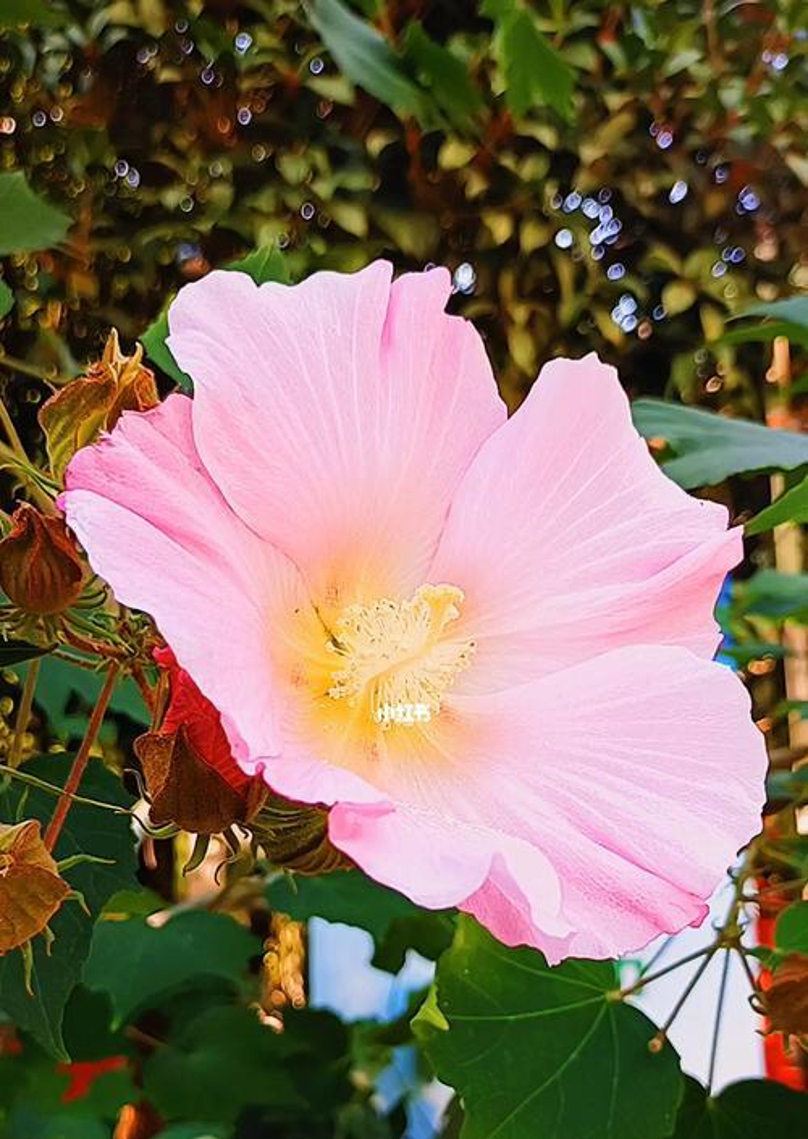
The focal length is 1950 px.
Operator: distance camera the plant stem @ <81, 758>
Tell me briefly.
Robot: 34.0 centimeters.
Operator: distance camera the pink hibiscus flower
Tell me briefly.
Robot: 33.1 centimeters.
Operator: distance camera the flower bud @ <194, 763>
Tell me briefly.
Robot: 28.3 centimeters.
